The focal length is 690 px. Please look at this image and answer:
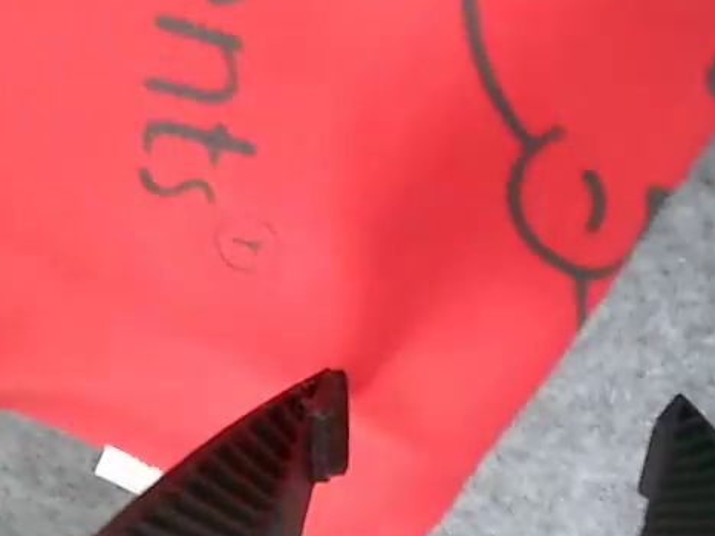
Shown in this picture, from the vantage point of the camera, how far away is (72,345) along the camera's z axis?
16.1 cm

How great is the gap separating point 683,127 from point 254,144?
80 millimetres

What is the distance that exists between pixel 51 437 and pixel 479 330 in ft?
0.363

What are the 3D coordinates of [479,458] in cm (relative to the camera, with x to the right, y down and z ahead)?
(3.1, 4.8, 17.2)

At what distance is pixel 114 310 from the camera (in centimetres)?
15.5

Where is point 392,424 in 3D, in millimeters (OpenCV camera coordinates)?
(8, 38, 165)

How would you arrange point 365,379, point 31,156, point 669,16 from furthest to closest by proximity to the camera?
point 365,379 → point 31,156 → point 669,16

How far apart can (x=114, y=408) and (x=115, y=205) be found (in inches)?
2.19

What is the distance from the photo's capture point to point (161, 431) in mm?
174

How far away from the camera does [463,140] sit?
0.129 metres

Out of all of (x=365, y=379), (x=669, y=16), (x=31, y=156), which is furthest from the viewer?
(x=365, y=379)

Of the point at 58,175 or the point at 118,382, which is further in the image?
the point at 118,382

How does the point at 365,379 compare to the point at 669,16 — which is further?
the point at 365,379

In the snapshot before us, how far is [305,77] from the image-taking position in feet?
0.416

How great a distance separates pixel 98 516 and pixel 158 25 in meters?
0.135

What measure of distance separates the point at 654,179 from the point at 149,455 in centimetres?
13.6

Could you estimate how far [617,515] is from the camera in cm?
18.5

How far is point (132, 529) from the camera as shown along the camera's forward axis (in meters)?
0.088

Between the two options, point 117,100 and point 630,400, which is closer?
point 117,100

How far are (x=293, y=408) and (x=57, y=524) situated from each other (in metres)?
0.113

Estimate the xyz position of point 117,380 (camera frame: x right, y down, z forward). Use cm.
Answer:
(-5.6, 2.6, 16.6)

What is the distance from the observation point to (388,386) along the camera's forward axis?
6.31 inches

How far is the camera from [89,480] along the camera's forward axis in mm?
185
